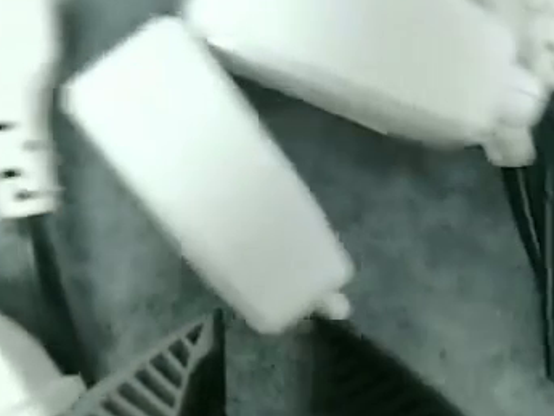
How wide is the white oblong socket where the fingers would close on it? 2.0 centimeters
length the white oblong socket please 4.7 centimeters
